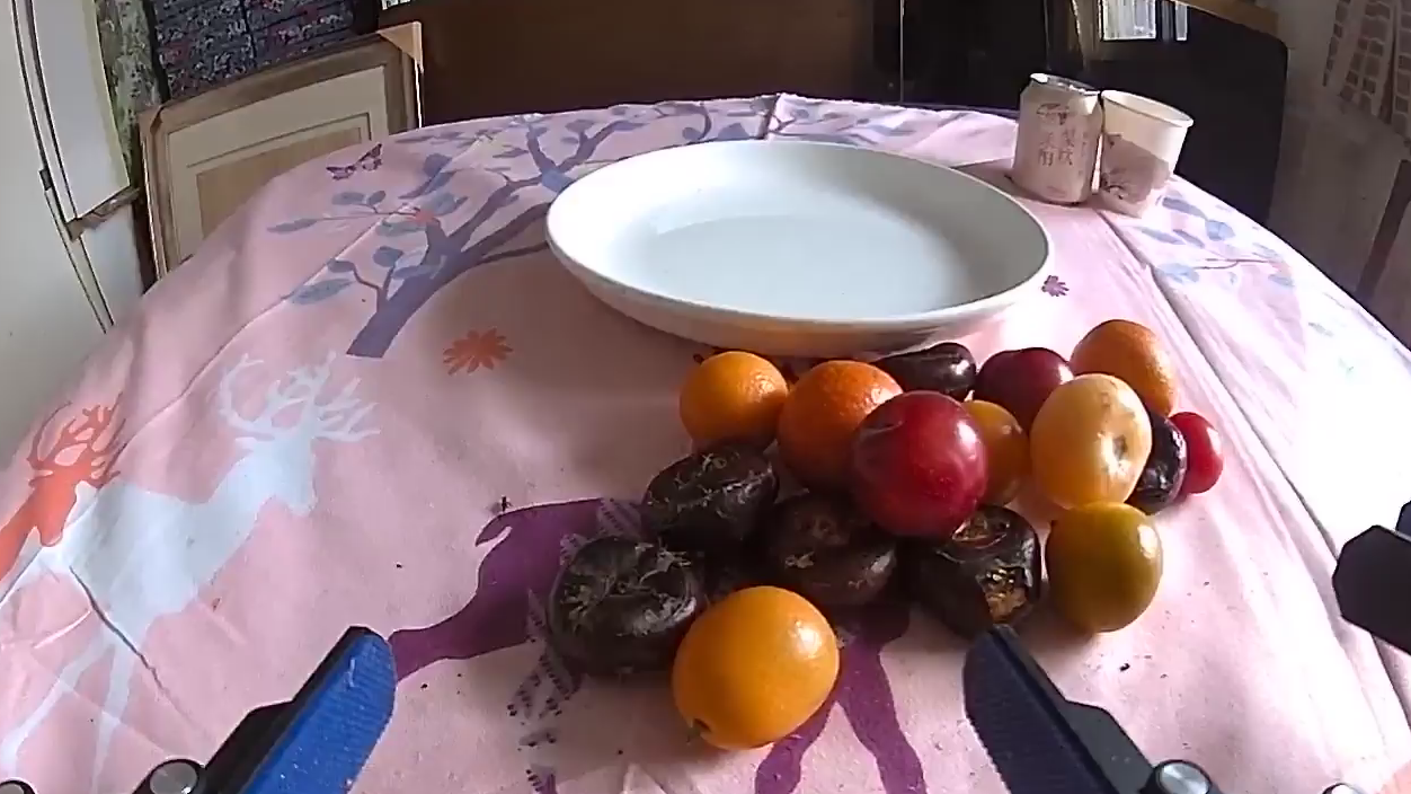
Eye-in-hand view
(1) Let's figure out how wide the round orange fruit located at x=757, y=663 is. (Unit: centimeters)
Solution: about 3.9 cm
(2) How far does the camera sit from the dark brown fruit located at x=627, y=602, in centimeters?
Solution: about 17.0 cm
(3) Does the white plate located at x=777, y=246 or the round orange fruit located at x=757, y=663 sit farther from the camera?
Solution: the white plate
